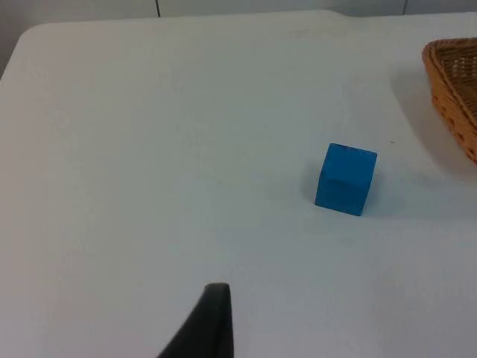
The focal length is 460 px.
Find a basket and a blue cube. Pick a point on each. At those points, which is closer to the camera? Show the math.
Basket: pixel (449, 60), depth: about 56.7 cm
Blue cube: pixel (348, 167), depth: about 45.2 cm
Comparison: 45.2 < 56.7
Closer: blue cube
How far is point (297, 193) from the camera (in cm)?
49.5
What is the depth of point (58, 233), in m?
0.462
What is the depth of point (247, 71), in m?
0.634
